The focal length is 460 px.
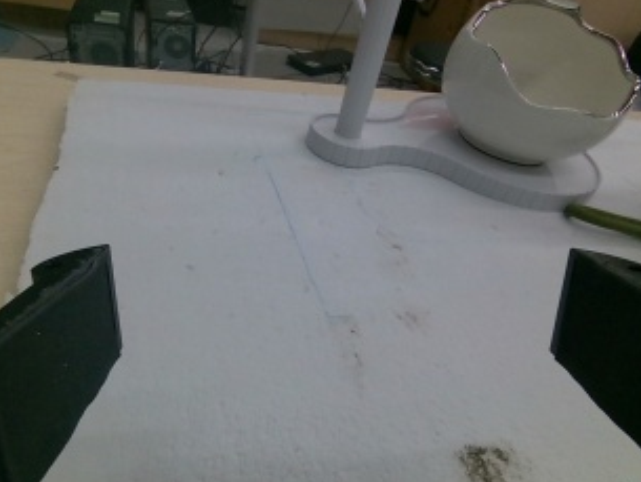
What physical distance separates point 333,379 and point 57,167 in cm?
20.4

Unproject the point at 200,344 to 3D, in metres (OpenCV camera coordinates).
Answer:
(-0.051, 0.044, 0.192)

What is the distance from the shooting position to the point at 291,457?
16.5 centimetres

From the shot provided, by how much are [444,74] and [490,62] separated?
0.167 ft

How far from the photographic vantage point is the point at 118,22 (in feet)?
4.256

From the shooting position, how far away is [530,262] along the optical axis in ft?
0.965

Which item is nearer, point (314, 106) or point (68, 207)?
point (68, 207)

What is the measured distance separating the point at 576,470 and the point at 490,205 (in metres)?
0.190

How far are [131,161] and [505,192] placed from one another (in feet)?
0.860

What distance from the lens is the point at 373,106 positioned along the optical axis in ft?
1.399

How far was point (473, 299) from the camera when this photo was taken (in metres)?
0.254

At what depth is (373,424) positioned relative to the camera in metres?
0.183

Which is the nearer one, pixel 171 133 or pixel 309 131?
pixel 171 133

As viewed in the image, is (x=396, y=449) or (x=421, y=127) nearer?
(x=396, y=449)

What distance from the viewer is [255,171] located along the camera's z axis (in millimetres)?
304

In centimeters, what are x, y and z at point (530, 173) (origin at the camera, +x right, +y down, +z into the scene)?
(16.1, -5.2, 36.1)

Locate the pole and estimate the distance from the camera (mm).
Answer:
[370, 59], 304 mm

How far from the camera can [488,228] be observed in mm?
314
